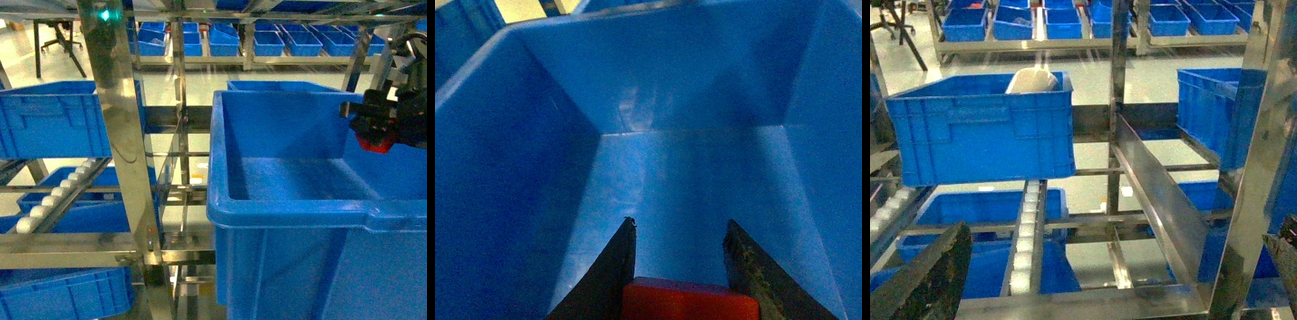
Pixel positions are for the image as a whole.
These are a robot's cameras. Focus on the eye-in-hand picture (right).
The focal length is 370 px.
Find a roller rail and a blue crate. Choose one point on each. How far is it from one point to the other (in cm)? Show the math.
Roller rail: pixel (1027, 234), depth ≈ 52.6 cm
Blue crate: pixel (982, 130), depth ≈ 63.0 cm
Difference across the image ≈ 18.5 cm
Depth difference = 63.0 - 52.6 = 10.4 cm
Straight-line distance = sqrt(difference across the image^2 + depth difference^2) = sqrt(18.5^2 + 10.4^2) = 21.2 cm
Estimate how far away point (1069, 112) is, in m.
0.66
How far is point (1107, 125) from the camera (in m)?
1.08
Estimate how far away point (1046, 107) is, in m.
0.63
